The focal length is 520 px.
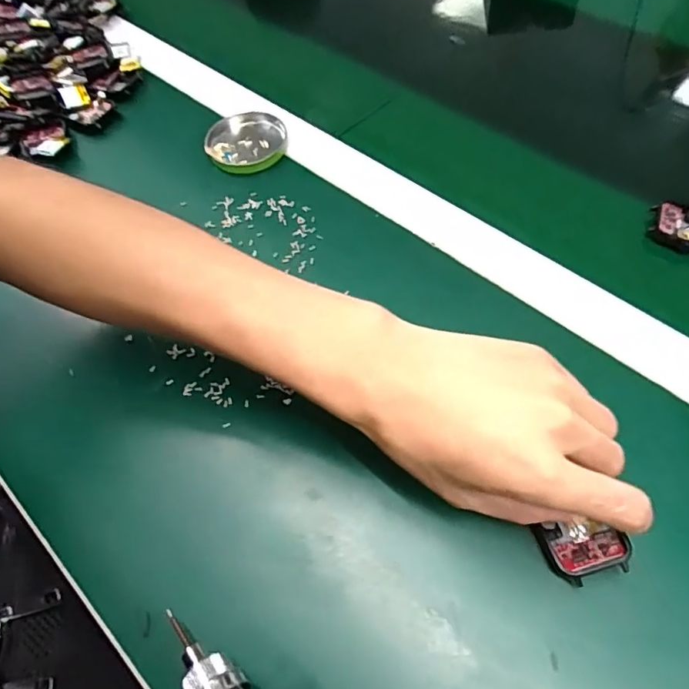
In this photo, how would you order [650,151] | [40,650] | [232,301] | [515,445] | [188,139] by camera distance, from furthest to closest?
[650,151] > [188,139] > [40,650] > [232,301] > [515,445]

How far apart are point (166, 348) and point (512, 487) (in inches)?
9.09

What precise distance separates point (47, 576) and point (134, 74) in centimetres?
42.1

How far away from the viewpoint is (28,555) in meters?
0.347

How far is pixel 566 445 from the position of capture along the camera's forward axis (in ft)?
0.679

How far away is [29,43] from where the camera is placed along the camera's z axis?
0.475m

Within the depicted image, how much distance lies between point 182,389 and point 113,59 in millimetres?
350

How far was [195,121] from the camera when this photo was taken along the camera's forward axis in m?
0.440

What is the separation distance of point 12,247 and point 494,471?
9.68 inches

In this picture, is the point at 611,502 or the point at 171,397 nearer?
the point at 611,502

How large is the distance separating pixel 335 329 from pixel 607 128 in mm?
814

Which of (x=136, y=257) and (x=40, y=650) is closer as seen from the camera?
(x=136, y=257)

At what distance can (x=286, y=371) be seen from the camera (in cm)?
23.1

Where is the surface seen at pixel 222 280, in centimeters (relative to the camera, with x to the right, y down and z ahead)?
(-5.7, -3.0, 24.0)

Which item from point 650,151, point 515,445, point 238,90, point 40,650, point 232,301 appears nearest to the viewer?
point 515,445

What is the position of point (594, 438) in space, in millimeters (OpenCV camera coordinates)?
(105, 40, 216)

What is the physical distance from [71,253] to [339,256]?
0.583ft

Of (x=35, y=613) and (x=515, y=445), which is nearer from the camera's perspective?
(x=515, y=445)

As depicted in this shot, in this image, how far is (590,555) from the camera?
0.244 meters

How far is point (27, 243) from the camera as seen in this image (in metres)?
0.249

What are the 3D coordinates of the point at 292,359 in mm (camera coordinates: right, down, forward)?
(-23, 6, 228)

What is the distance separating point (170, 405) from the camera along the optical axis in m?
0.318

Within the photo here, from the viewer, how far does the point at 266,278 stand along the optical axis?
0.824 ft
